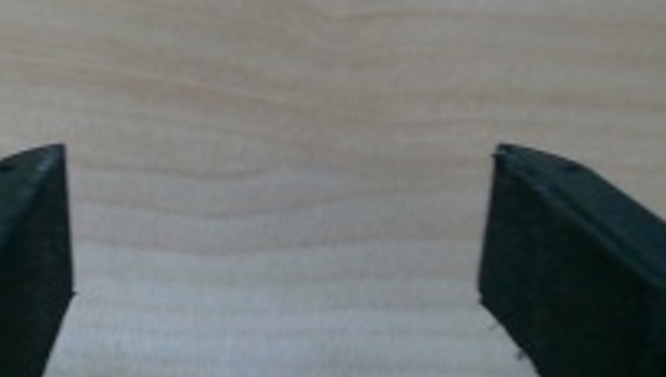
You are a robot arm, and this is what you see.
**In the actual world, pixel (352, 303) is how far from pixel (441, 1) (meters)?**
0.090m

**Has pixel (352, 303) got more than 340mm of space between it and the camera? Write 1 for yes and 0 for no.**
0

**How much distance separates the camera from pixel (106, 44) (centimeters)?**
17.7cm

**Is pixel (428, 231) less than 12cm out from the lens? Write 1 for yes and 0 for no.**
0

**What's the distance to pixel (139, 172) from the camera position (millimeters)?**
164mm

